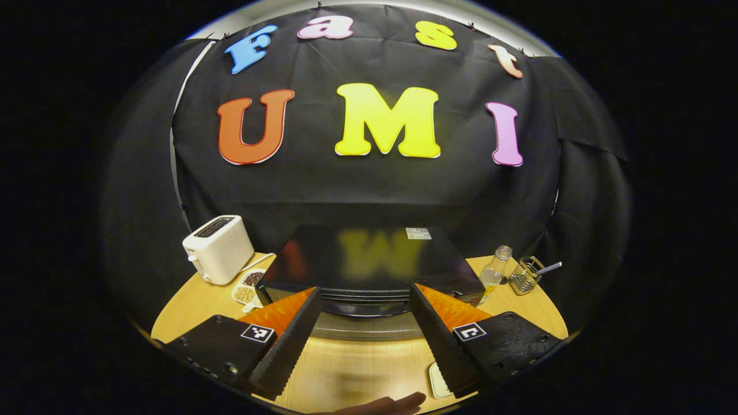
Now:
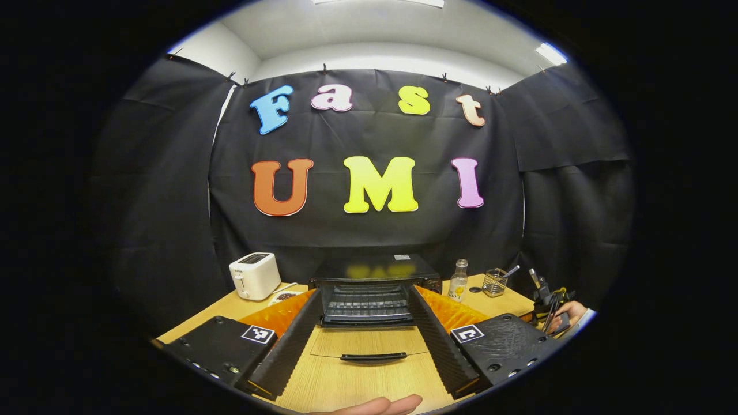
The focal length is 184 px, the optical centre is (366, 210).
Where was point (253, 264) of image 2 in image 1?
[208, 238]
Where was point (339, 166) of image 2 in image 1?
[331, 95]
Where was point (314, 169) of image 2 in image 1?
[295, 101]
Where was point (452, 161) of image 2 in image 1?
[486, 104]
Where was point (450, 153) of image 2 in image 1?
[482, 96]
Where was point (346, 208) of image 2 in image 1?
[338, 149]
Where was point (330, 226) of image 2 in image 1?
[316, 174]
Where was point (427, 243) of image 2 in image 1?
[448, 205]
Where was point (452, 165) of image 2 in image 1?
[486, 109]
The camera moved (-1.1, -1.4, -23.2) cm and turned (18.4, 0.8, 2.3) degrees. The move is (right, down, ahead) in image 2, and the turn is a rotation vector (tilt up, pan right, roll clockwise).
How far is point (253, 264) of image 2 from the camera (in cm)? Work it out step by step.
In image 1: (208, 238)
Lens distortion: too large to triangulate
Estimated depth ≈ 50.8 cm
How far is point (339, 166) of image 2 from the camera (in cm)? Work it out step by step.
In image 1: (331, 95)
Lens distortion: too large to triangulate
Estimated depth ≈ 80.4 cm
